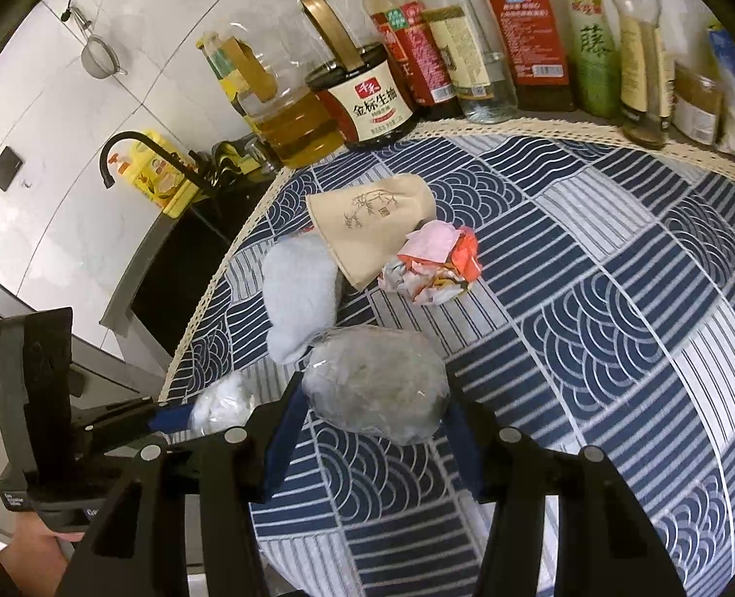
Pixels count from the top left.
farther item, the point at (468, 462) vs the point at (247, 268): the point at (247, 268)
farther item, the point at (180, 193) vs the point at (283, 159): the point at (180, 193)
farther item, the point at (397, 547) vs the point at (369, 254): the point at (369, 254)
